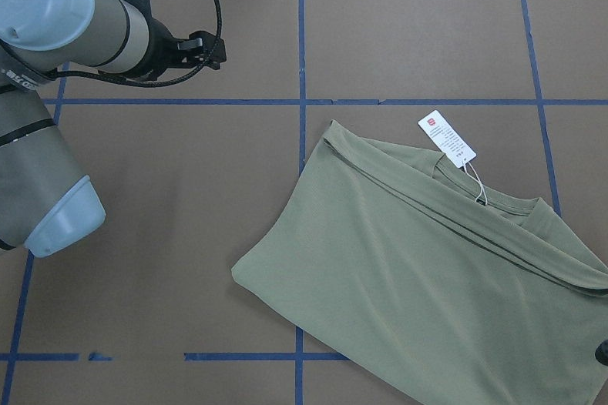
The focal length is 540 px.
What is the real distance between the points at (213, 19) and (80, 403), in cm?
63.9
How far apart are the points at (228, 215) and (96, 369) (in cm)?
28.0
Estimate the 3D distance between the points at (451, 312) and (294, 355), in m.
0.232
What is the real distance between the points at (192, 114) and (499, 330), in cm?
57.8
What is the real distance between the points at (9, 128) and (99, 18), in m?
0.123
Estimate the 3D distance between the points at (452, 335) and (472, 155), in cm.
28.3
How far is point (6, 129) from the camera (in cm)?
46.7
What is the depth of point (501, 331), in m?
0.766
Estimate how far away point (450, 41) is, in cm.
94.2
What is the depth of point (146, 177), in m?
0.853
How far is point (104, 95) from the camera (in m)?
0.899
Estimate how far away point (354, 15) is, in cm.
96.6
